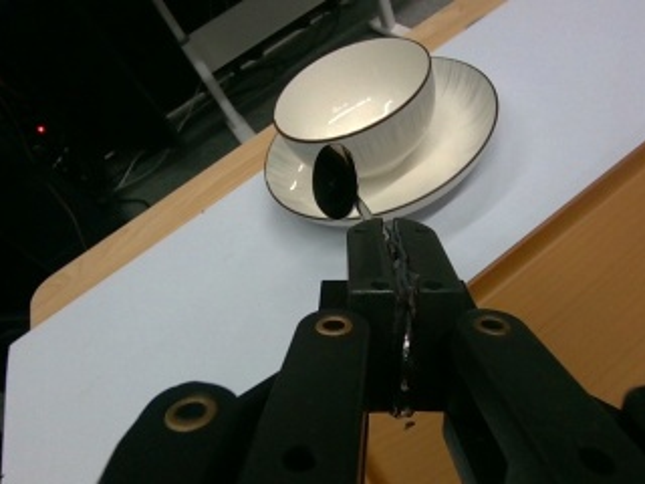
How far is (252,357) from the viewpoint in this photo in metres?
0.282

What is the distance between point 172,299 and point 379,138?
20.3cm

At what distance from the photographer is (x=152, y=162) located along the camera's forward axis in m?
1.977

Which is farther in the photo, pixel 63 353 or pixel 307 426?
pixel 63 353

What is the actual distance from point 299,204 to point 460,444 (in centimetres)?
25.3

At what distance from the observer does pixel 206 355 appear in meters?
0.298

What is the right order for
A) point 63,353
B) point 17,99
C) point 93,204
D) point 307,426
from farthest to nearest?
point 17,99 → point 93,204 → point 63,353 → point 307,426

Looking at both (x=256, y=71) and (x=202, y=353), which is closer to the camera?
(x=202, y=353)

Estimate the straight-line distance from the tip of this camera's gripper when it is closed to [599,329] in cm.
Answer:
15.5

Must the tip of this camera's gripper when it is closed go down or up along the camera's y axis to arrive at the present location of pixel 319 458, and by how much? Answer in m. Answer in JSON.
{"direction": "down", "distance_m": 0.017}

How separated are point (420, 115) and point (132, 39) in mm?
1803

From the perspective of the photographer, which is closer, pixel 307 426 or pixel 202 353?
pixel 307 426

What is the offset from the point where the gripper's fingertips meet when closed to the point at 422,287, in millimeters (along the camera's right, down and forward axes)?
(3, 1, -31)

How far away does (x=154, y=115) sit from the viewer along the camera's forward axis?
5.313ft

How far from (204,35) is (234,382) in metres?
1.613

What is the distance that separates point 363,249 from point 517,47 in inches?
14.31

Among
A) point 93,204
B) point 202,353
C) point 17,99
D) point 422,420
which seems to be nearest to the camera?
point 422,420

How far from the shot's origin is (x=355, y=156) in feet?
0.915

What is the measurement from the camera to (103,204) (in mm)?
1679

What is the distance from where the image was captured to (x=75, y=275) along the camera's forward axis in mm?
460

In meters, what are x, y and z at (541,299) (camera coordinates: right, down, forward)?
(0.116, 0.031, 0.226)

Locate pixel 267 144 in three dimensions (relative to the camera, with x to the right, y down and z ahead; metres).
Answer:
(-0.059, -0.105, 0.476)

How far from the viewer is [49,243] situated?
4.300ft

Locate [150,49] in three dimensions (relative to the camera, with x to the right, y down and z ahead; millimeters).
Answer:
(-691, -775, 1793)

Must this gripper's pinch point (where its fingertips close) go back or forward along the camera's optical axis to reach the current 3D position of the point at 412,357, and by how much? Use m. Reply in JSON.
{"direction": "back", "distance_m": 0.031}

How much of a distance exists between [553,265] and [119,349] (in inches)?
11.97

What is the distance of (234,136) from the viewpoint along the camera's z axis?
1.838 m
